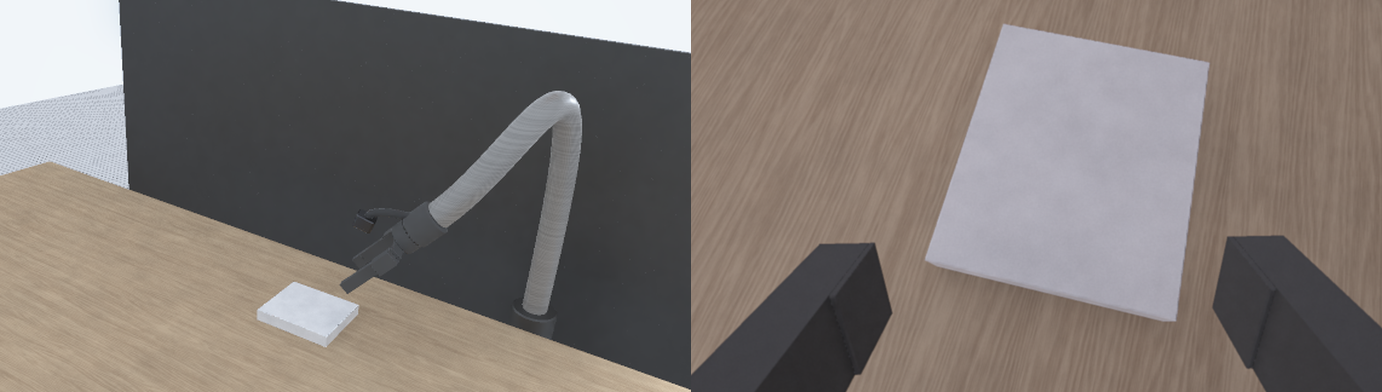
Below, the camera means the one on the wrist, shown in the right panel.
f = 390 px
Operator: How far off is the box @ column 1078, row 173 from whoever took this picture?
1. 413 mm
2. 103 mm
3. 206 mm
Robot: 3. 206 mm
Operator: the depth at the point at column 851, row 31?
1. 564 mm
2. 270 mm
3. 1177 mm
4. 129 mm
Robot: 2. 270 mm
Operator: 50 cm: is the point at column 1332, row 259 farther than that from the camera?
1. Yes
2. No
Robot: 2. No
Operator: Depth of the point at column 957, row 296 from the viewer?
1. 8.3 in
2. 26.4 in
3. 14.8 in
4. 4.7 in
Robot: 1. 8.3 in
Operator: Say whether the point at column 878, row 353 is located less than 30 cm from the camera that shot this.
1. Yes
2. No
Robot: 1. Yes
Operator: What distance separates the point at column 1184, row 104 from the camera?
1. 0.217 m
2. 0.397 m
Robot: 1. 0.217 m
